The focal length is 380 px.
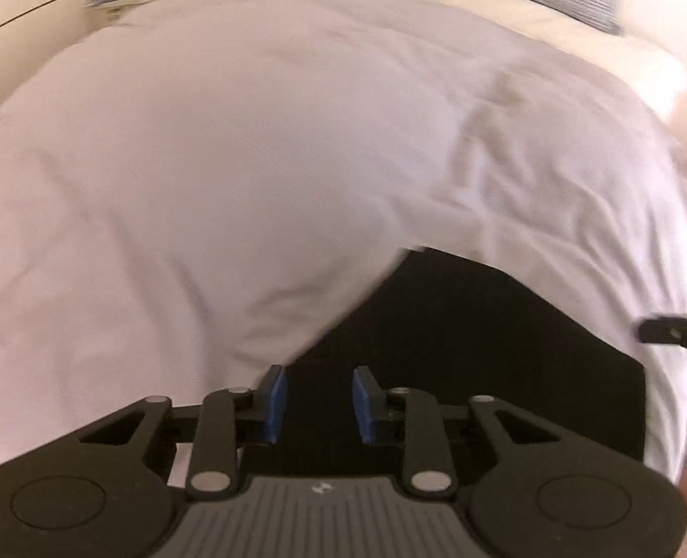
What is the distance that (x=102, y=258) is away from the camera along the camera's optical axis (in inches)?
11.23

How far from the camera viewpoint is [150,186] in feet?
1.039

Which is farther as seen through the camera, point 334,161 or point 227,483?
point 334,161

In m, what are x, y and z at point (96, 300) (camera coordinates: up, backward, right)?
(-0.018, -0.267, -0.206)

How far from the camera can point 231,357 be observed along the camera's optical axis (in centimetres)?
25.1

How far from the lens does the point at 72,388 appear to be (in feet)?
0.774

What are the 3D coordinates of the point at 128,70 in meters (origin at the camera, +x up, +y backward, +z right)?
(0.299, -0.409, -0.300)

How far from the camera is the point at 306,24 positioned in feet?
1.446

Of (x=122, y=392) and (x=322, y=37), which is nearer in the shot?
(x=122, y=392)

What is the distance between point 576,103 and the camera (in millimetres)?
359

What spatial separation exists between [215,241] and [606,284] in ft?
1.130

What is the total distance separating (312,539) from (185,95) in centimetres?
44.9

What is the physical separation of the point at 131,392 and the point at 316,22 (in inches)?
19.84

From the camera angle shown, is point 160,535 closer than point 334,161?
Yes

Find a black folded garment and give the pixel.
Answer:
(472,343)

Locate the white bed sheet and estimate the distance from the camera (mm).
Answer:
(229,187), 314 mm

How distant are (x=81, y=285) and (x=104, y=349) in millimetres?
71

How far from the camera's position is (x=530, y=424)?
7.8 centimetres

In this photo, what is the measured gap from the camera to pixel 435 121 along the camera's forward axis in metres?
0.348
